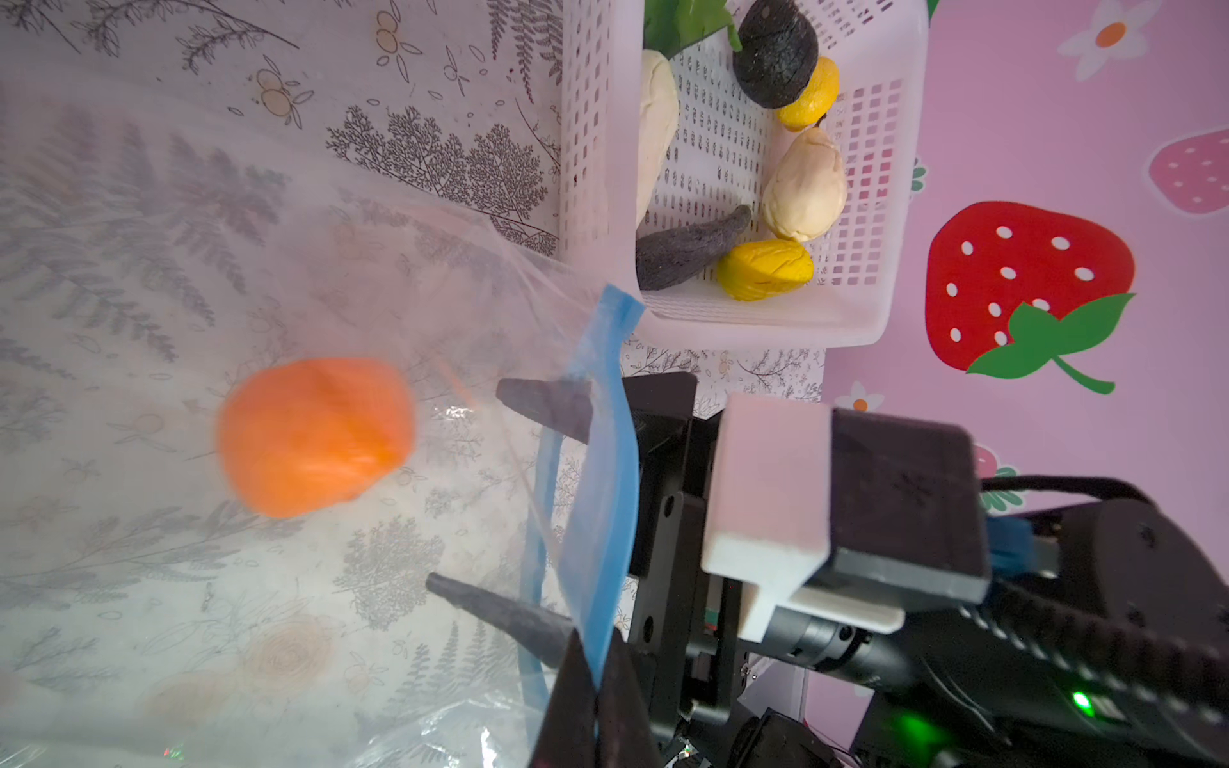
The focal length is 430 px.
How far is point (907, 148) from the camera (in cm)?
37.6
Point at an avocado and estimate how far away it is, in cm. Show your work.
Pixel: (778, 57)
Endpoints: (742, 46), (817, 62)
Apparent size = √((817 − 742)² + (62 − 46)²) = 77 px
True size ≈ 6.0 cm
Depth = focal length × true size ÷ apparent size = 430 × 6.0 ÷ 77 = 33.5 cm
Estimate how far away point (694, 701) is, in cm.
13.4
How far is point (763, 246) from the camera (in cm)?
36.9
